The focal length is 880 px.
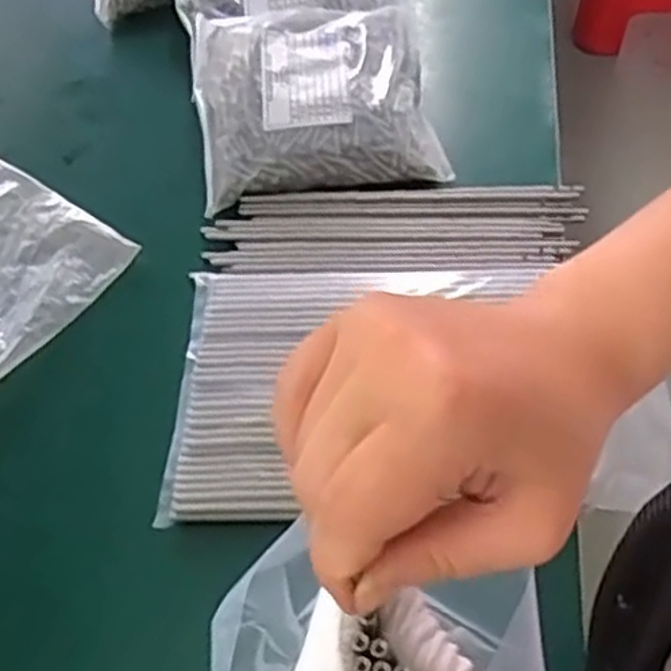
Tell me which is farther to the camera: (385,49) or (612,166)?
(612,166)

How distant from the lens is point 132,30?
2.588 ft

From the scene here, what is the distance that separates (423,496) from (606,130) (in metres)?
1.547

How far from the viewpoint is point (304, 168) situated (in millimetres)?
662

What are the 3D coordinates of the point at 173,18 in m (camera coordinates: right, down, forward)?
(-0.145, -0.284, 0.773)

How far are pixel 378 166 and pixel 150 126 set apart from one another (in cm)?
20.5

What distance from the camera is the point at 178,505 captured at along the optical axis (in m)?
0.559

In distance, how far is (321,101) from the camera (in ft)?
2.198

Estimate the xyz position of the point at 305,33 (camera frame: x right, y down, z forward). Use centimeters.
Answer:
(-2.4, -24.4, 69.5)

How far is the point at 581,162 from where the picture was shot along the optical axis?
1650 mm

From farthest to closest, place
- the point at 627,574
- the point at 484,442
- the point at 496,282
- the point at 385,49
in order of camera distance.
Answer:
the point at 385,49 → the point at 496,282 → the point at 627,574 → the point at 484,442

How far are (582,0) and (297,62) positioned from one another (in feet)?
4.204

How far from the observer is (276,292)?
2.052 feet

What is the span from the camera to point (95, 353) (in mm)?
619

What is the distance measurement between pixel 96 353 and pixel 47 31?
0.379 metres

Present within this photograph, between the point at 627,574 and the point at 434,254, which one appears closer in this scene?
the point at 627,574

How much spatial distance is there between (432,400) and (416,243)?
0.430m

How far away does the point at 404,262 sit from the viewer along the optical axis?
2.083 feet

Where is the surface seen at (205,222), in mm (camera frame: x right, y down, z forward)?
(-99, -87, 669)

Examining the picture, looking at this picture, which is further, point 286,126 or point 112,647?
point 286,126

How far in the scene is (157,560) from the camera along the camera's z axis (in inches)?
22.09

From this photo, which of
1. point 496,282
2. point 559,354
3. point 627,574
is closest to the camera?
point 559,354

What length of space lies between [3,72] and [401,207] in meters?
0.401
